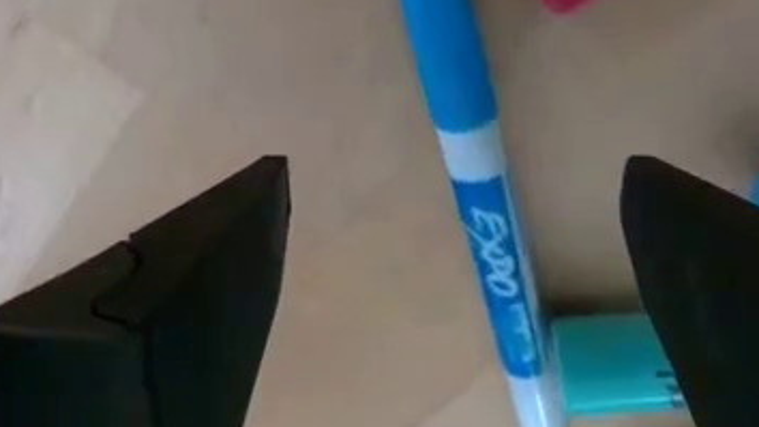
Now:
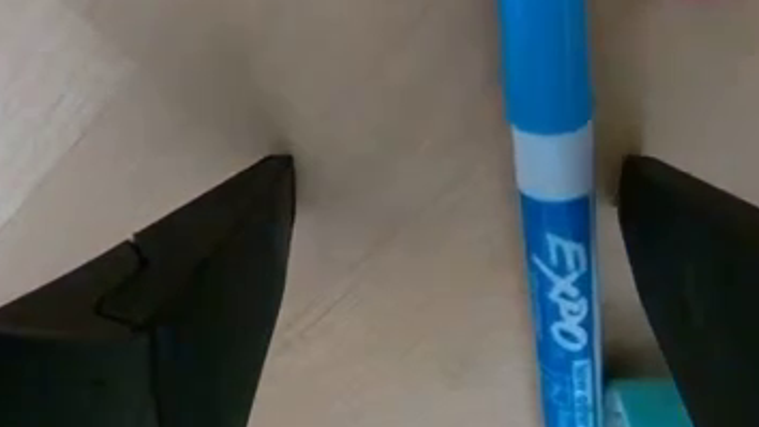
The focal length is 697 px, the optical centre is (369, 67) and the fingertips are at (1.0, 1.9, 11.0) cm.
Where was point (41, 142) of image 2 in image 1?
[81, 156]
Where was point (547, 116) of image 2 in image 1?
[459, 118]
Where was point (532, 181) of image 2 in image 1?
[456, 167]
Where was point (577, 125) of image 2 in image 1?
[485, 122]
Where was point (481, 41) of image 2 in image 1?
[408, 58]
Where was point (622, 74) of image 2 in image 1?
[528, 75]
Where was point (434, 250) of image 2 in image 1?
[396, 221]
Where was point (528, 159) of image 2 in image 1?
[450, 151]
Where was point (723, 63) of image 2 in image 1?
[611, 61]
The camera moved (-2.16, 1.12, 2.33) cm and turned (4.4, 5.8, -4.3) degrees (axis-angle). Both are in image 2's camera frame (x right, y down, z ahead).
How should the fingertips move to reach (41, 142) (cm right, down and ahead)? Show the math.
Match in image 1: (81, 156)
Lens distortion: small
With the camera's turn undone = (81, 156) rotated by (-4.4, -5.8, 4.3) degrees = (-18, 191)
Shift in x = -18 - 41 = -59 px
Pixels from centre = -18 - 369 = -387 px
Depth = (focal length × move right - pixels from centre × move ahead) / shift = (697 × (-2.16) - (-387) × 2.33) / (-59) = (-1505.52 - (-901.71)) / (-59) = -603.81 / (-59) = 10.2 cm
Right of the camera = (x - centre x) × depth / focal length = (41 - 369) × 10.2 / 697 = -4.8 cm
Down from the camera = (y - centre y) × depth / focal length = (142 - 67) × 10.2 / 697 = 1.1 cm
Offset = (right, down, depth) - fingertips = (-4.8, 1.1, 10.2) - (1.0, 1.9, 11.0) = (-5.8, -0.8, -0.8) cm
Is that point where the fingertips would close? no
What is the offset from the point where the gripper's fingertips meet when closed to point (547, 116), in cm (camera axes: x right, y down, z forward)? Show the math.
Match in image 1: (459, 118)
Lens distortion: small
With the camera's turn undone = (459, 118) rotated by (-4.4, -5.8, 4.3) degrees = (382, 176)
Shift in x = 382 - 547 = -165 px
Pixels from centre = 382 - 369 = 13 px
Depth = (focal length × move right - pixels from centre × move ahead) / shift = (697 × (-2.16) - 13 × 2.33) / (-165) = (-1505.52 - 30.29) / (-165) = -1535.81 / (-165) = 9.3 cm
Right of the camera = (x - centre x) × depth / focal length = (547 - 369) × 9.3 / 697 = 2.4 cm
Down from the camera = (y - centre y) × depth / focal length = (116 - 67) × 9.3 / 697 = 0.7 cm
Offset = (right, down, depth) - fingertips = (2.4, 0.7, 9.3) - (1.0, 1.9, 11.0) = (1.4, -1.2, -1.7) cm
Is that point where the fingertips would close? maybe
